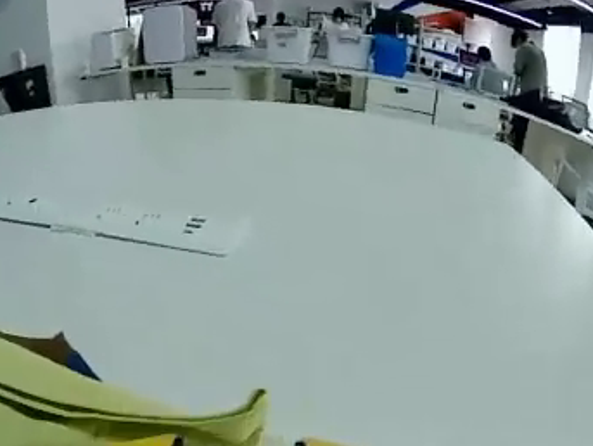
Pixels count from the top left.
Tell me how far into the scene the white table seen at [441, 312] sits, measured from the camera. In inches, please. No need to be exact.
About 9in.
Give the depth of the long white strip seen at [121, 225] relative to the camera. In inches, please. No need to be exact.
About 11in.
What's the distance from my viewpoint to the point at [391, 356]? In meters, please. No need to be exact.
About 0.19m.
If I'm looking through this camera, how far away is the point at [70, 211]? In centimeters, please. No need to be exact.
About 30cm.
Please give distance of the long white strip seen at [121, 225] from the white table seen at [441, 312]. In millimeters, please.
About 258mm.
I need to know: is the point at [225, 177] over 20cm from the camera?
Yep.
